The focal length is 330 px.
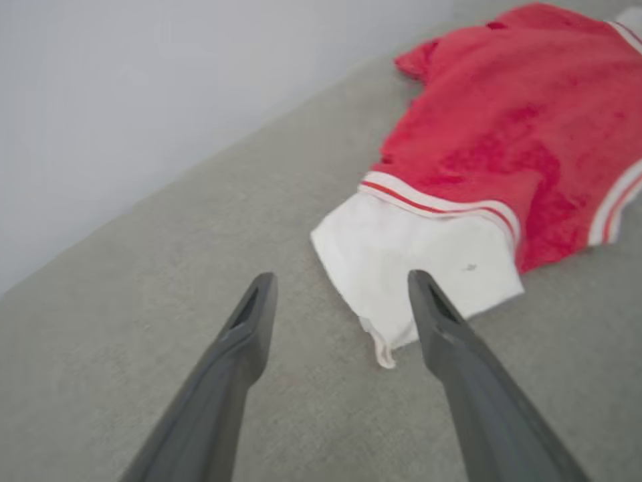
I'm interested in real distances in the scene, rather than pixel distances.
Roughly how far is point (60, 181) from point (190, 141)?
173mm

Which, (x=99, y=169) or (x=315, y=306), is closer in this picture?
(x=315, y=306)

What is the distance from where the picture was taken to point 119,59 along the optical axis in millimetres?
406

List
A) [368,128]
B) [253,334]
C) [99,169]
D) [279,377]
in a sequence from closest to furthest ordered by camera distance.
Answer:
[253,334]
[279,377]
[368,128]
[99,169]

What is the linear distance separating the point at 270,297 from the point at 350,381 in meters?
0.124

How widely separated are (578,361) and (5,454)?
39.4 cm

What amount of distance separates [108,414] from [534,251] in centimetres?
30.8

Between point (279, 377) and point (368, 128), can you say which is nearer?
point (279, 377)

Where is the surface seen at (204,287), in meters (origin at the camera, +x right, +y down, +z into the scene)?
(-0.095, 0.038, 0.279)

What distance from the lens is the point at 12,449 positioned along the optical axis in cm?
24.8

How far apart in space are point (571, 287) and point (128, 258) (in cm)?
37.7

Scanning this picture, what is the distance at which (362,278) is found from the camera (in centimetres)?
22.5

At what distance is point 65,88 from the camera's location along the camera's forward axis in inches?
15.58

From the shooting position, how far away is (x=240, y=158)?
0.403 metres

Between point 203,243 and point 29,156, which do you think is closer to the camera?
point 203,243

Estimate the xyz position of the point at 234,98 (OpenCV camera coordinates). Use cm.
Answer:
(-12.9, -21.2, 49.5)

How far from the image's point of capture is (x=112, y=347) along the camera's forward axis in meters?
0.273

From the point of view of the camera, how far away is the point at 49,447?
0.777 feet

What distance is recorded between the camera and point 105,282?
330 millimetres

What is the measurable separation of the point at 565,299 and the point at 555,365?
4.2 centimetres

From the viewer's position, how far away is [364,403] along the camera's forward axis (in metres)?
0.189

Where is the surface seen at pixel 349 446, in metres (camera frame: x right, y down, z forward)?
(0.015, 0.111, 0.179)

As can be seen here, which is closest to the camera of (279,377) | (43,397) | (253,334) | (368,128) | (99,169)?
(253,334)
